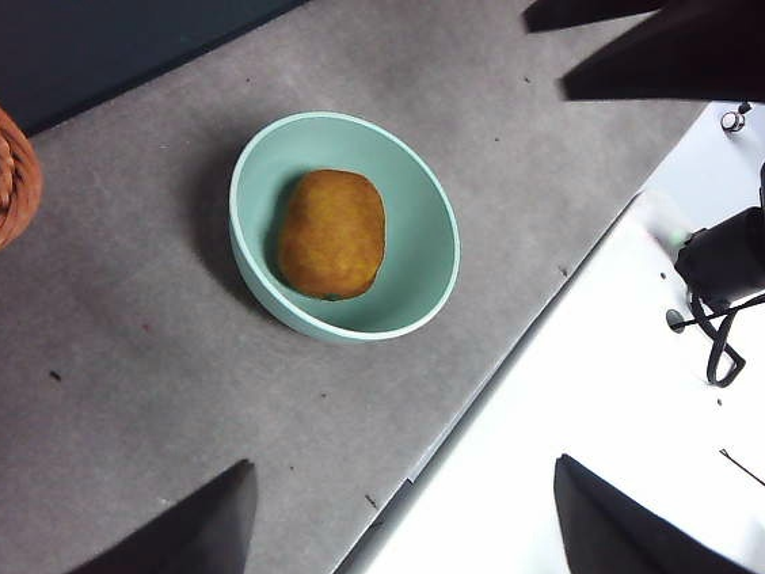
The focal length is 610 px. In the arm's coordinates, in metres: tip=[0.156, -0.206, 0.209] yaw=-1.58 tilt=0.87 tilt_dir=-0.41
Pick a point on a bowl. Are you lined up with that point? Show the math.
Bowl: pixel (432, 280)
Spot straight below the gripper: (233, 550)
Offset right in the picture ≈ 0.080 m
Offset up in the picture ≈ 0.134 m
Picture right, in the arm's axes = (cos(yaw), sin(yaw)) = (cos(-1.58), sin(-1.58)) = (-0.009, -1.000)
Picture up, in the arm's axes = (-sin(yaw), cos(yaw)) = (1.000, -0.009)
Move = offset right × picture right + offset up × picture up = 0.080 × (-0.009, -1.000) + 0.134 × (1.000, -0.009) = (0.133, -0.081) m
New position = tip + move = (0.156, -0.206) + (0.133, -0.081) = (0.289, -0.287) m
Length of the move = √(0.133² + (-0.081)²) = 0.156 m
Lined up (within 0.02 m)? 0.156 ≥ 0.02, so no
